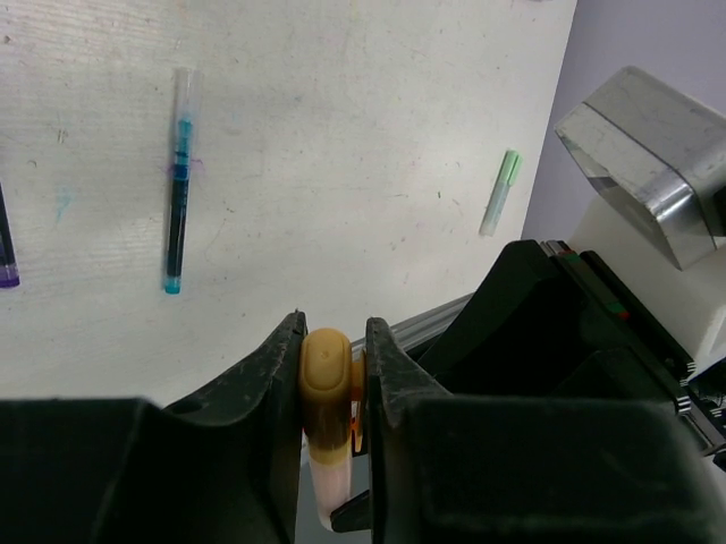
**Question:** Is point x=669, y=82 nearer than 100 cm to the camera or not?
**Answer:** yes

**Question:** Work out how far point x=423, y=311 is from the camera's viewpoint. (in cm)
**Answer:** 57.4 cm

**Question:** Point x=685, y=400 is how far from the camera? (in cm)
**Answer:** 11.6 cm

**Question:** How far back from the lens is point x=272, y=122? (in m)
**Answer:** 0.319 m

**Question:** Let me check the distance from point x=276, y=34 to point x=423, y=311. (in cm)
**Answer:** 37.3 cm

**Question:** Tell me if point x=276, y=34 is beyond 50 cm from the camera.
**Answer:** no

